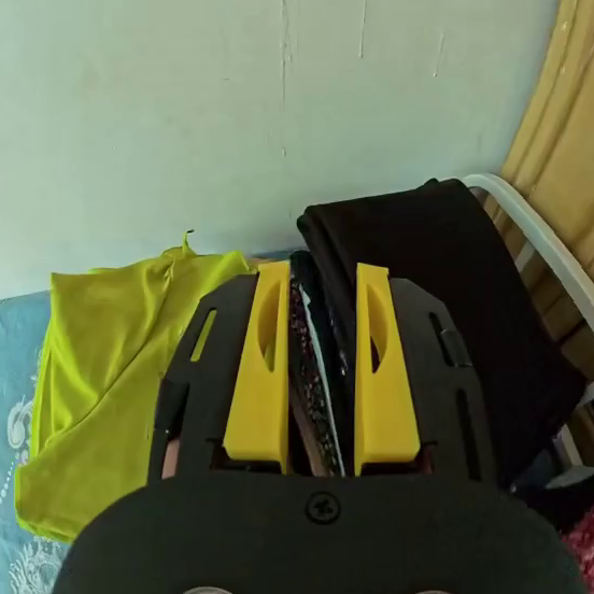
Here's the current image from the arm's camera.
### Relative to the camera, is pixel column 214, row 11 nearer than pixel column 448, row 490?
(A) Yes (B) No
B

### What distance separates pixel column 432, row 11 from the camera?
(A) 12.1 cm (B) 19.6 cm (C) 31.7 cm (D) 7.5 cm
C

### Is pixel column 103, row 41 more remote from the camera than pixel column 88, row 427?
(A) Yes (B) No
A

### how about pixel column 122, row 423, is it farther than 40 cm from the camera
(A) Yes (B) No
B

